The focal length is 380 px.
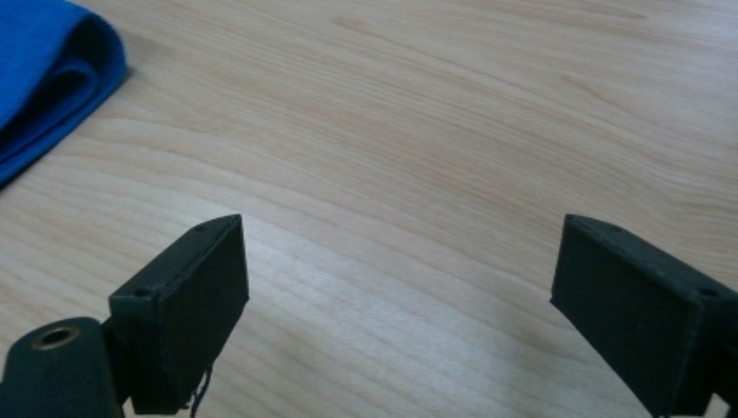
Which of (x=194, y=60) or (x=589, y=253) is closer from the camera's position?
(x=589, y=253)

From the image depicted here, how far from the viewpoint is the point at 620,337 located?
7.4cm

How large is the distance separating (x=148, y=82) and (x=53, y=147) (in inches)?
2.00

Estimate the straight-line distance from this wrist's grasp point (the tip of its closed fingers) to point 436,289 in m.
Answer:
0.03

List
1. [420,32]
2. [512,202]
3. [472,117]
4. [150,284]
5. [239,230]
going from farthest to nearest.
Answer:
[420,32]
[472,117]
[512,202]
[239,230]
[150,284]

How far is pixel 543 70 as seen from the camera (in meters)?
0.17

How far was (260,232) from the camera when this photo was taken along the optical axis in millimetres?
138

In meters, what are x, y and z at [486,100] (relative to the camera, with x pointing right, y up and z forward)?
(0.051, 0.047, 0.163)

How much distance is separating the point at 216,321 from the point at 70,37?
16.2 centimetres

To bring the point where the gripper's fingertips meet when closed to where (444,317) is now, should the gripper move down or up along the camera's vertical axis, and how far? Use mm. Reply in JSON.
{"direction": "down", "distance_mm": 28}

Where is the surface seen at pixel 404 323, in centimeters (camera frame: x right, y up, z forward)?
(1.1, -3.6, 11.9)

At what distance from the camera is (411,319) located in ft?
0.39

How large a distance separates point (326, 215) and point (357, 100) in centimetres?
5.9

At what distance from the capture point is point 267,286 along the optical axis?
128 millimetres

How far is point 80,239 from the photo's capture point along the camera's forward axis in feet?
0.47

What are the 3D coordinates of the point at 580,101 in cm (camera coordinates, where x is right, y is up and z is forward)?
(9.0, 4.5, 15.9)

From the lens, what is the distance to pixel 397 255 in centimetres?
13.0

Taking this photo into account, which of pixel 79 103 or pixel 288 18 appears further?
pixel 288 18

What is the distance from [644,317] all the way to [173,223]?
0.478ft

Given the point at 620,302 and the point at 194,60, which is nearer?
the point at 620,302

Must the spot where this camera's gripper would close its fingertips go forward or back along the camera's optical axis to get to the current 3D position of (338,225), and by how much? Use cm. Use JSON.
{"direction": "forward", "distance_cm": 2.5}

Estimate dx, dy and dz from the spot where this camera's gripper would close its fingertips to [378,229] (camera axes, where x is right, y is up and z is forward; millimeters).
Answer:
(-5, -1, 23)

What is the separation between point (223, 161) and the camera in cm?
15.6

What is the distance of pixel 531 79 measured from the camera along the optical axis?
0.550ft

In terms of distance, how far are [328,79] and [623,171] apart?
0.13 metres

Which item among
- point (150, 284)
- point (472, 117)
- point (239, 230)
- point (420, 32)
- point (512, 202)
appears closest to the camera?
point (150, 284)

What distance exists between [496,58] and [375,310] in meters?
0.13
